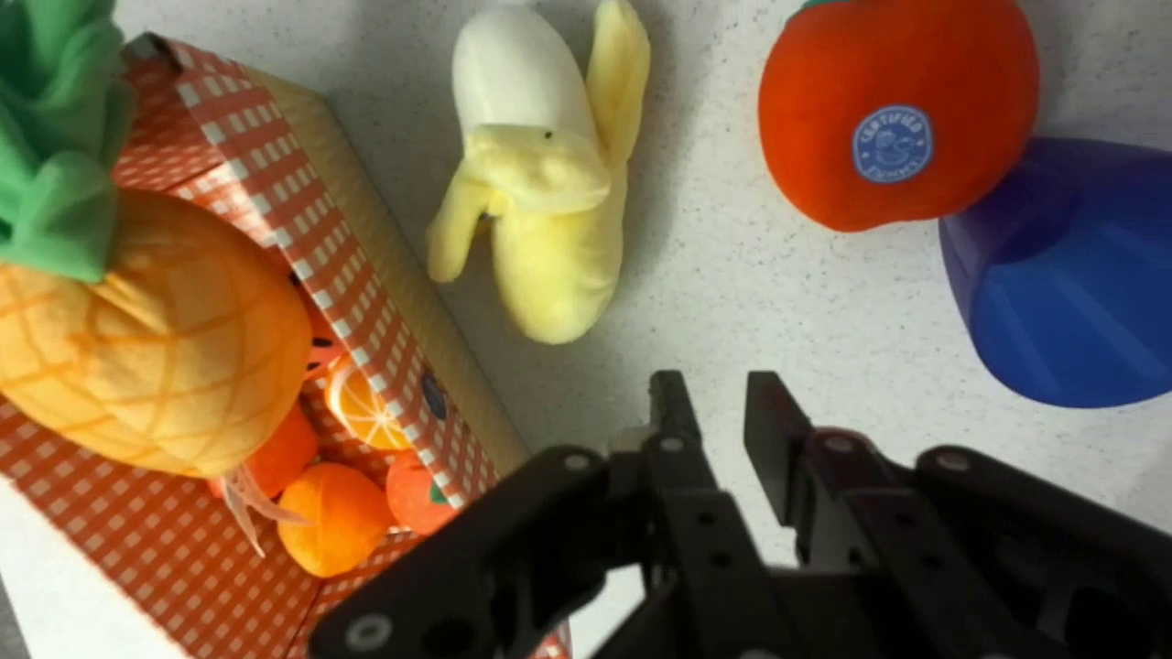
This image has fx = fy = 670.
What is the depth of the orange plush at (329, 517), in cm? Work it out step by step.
Real span ≈ 5.4 cm
Endpoints: (293, 480), (368, 556)
Span in the image = √((368 − 293)² + (556 − 480)²) = 107 px
Distance from the camera = focal length × real span / span in the image = 670 × 5.4 / 107 = 33.8 cm
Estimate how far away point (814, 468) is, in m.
0.12
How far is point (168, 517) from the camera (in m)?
0.31
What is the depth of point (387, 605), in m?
0.09
